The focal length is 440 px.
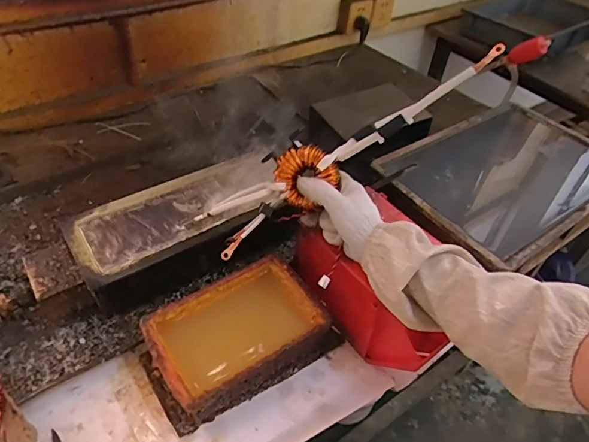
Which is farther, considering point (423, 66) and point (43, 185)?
point (423, 66)

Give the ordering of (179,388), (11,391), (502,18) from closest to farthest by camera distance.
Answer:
(179,388)
(11,391)
(502,18)

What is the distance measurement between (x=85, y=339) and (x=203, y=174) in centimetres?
28.6

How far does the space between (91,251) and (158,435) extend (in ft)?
0.801

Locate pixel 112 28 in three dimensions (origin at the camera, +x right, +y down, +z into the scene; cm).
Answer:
(-37.6, -39.8, 90.2)

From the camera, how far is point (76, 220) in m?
0.607

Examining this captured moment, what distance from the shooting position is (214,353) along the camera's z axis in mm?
548

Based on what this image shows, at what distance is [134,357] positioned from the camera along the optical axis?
0.554 m

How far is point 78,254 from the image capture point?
0.560 m

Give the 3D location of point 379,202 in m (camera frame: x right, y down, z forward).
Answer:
(0.125, -0.028, 0.638)

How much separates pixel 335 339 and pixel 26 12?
80.3 centimetres

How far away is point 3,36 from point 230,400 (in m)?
0.776

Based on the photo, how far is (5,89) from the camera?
86.1cm

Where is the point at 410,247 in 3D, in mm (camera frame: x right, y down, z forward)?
(122, 28, 459)

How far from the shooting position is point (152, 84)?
1029mm

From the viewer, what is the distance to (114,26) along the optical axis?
0.901 meters

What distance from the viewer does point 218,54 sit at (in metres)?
1.083

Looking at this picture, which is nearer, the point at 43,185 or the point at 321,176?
the point at 321,176

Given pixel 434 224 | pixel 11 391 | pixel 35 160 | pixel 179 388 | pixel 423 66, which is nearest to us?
pixel 179 388

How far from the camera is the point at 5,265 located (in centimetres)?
64.3

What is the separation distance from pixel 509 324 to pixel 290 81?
911 millimetres

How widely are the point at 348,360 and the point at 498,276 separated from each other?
23.4 cm
